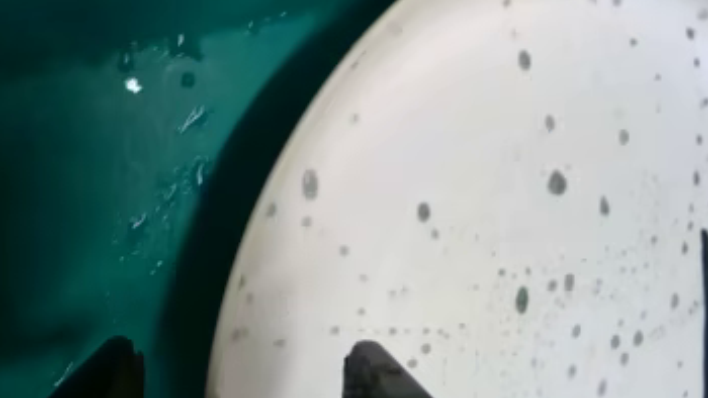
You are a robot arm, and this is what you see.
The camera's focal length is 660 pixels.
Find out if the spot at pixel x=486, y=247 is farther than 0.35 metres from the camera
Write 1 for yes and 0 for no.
0

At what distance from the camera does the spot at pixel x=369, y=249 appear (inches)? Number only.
5.0

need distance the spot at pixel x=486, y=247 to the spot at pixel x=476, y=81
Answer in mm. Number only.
34

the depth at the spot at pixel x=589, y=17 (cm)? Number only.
14.2

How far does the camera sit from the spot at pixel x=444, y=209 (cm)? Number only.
13.5

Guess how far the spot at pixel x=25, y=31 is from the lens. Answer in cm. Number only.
9.4

